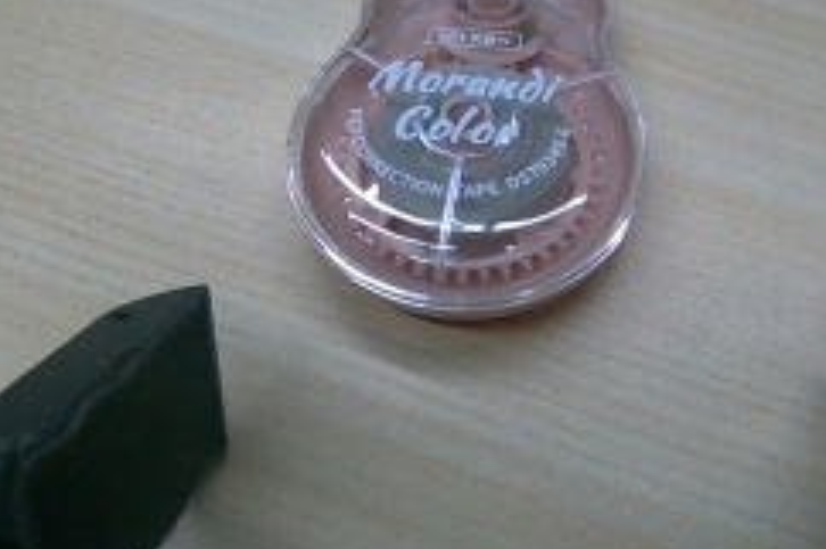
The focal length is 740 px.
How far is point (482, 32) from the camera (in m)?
0.114
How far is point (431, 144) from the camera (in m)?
0.103
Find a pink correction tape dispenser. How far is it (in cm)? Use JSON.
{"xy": [469, 124], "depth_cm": 10.4}
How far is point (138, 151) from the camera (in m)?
0.122
